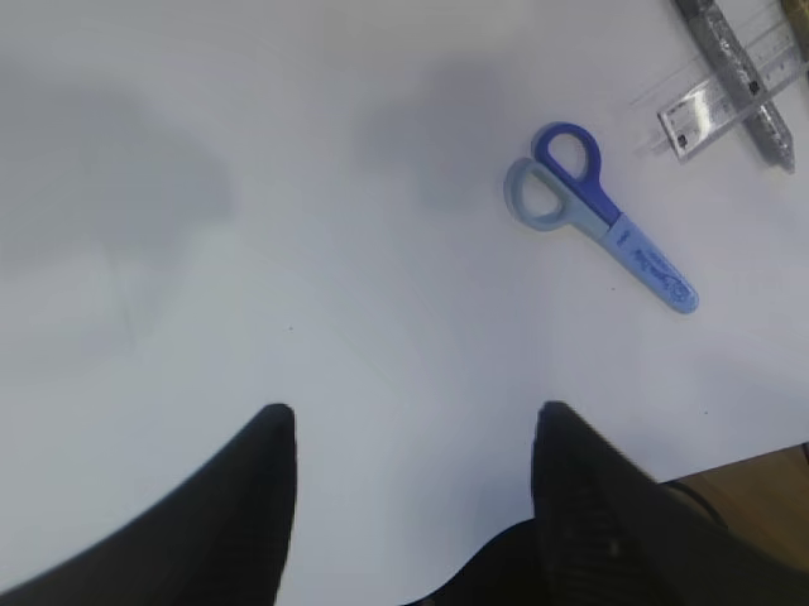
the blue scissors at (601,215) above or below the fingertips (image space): above
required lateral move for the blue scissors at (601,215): right
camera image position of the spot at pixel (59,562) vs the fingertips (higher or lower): lower
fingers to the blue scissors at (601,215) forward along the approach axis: 17.0 centimetres
